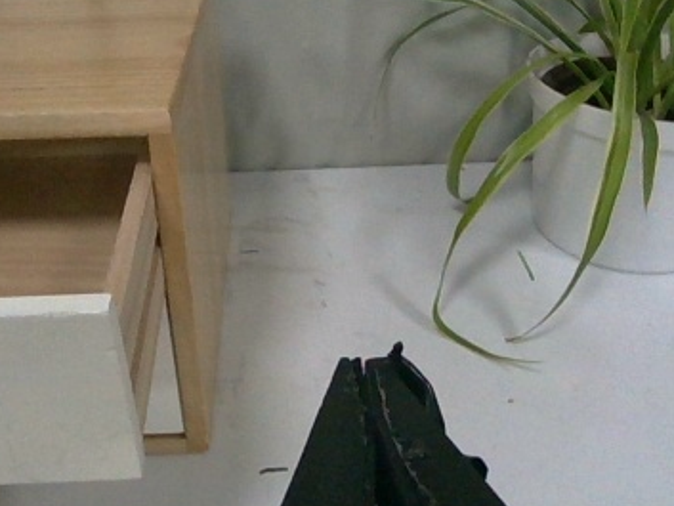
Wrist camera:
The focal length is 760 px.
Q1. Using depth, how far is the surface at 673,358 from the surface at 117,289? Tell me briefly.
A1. The distance from the surface at 673,358 to the surface at 117,289 is 15.6 inches.

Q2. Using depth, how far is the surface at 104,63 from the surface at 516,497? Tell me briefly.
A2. The distance from the surface at 104,63 to the surface at 516,497 is 12.2 inches.

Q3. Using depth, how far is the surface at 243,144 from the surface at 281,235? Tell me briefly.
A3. The distance from the surface at 243,144 to the surface at 281,235 is 4.5 inches.

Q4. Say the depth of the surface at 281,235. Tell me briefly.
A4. In this image, the depth of the surface at 281,235 is roughly 24.6 inches.

